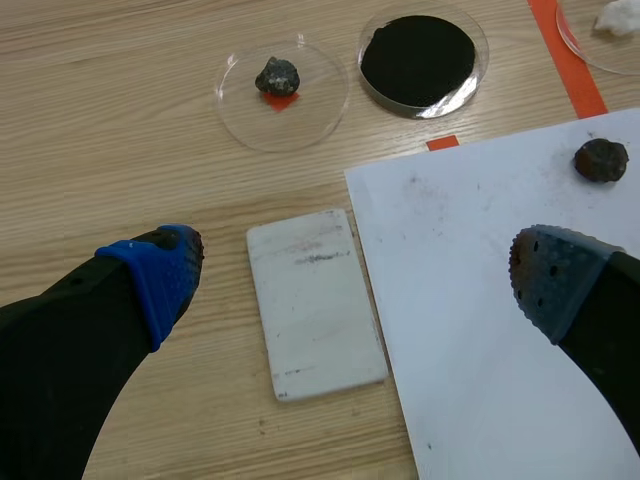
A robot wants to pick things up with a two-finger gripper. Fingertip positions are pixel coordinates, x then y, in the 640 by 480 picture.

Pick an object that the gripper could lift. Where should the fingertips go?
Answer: [[265, 120], [287, 50]]

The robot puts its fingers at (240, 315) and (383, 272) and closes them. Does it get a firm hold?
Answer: Yes

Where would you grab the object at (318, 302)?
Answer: [[244, 319], [384, 285]]

